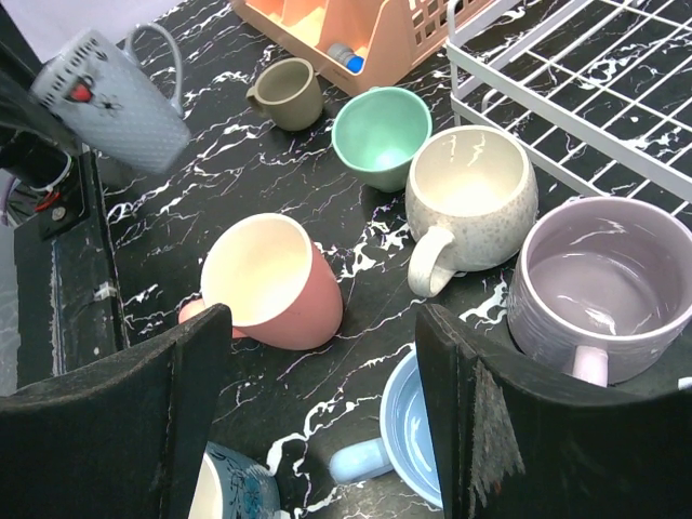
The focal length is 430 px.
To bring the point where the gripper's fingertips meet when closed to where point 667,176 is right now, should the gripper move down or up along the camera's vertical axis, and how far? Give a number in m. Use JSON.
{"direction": "up", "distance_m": 0.063}

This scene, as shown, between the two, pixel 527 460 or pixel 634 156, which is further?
pixel 634 156

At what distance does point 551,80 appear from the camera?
0.41 metres

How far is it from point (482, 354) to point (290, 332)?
208 millimetres

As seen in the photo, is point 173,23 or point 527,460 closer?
point 527,460

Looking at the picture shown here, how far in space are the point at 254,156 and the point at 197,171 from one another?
75 millimetres

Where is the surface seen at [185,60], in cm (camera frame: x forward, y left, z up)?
(61.9, 23.7, 29.8)

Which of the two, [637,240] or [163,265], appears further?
[163,265]

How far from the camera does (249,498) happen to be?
0.805ft

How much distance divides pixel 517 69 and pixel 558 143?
104mm

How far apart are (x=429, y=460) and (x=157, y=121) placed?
284 millimetres

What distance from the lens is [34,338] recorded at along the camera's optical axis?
45.9 cm

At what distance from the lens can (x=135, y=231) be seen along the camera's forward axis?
0.48 metres

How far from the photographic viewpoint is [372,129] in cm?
40.2

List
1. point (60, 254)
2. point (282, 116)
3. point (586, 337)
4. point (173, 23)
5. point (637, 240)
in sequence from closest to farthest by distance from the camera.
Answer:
point (586, 337) < point (637, 240) < point (282, 116) < point (60, 254) < point (173, 23)

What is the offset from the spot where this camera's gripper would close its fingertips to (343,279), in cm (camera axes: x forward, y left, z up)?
(22.8, -0.5, 0.3)

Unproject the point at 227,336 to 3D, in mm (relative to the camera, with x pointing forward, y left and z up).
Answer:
(149, 42, -26)

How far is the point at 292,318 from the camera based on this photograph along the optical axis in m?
0.27

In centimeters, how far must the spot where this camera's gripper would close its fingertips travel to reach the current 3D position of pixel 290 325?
13.7

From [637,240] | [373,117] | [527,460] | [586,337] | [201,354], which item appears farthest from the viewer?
[373,117]

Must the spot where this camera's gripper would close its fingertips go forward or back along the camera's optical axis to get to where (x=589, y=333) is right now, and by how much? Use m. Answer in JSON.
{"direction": "forward", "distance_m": 0.072}

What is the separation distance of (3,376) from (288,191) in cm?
36.1

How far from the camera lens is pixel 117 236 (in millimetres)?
491

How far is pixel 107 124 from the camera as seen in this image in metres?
0.28

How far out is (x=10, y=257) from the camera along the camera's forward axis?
535mm

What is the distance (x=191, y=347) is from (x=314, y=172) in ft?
1.16

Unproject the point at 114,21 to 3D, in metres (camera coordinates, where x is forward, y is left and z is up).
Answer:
(0.718, 0.397, 0.414)
